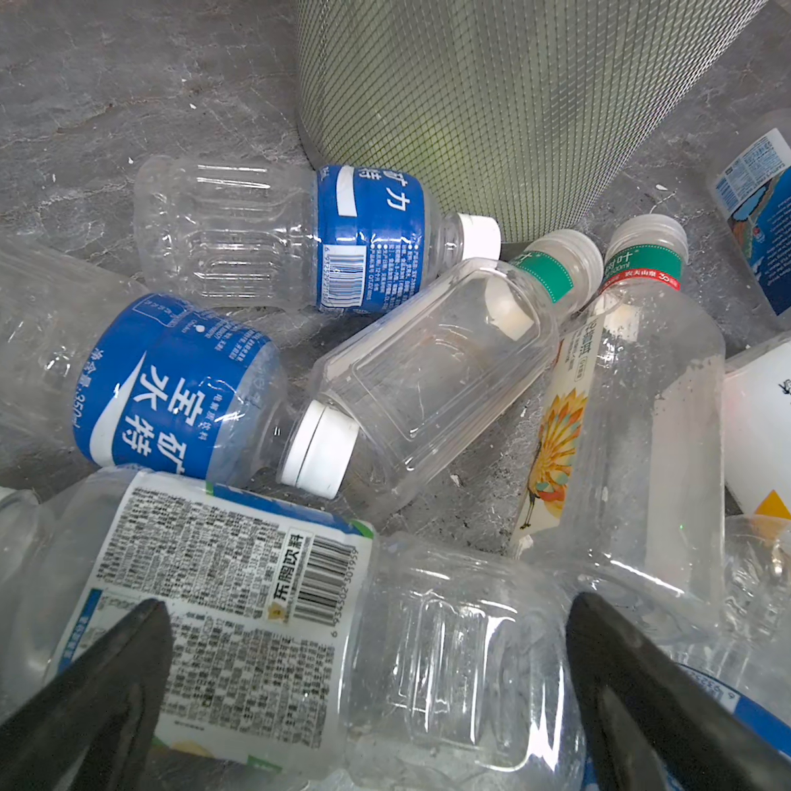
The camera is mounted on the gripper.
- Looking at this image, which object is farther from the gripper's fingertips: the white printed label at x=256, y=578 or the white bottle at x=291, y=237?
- the white bottle
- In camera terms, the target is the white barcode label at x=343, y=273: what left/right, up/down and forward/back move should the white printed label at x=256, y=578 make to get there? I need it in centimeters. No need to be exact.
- 2 cm to the right, 9 cm up, 7 cm forward
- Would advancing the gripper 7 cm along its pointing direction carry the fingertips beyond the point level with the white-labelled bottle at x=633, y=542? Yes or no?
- yes
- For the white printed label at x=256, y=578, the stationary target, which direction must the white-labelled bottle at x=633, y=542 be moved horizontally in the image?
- left
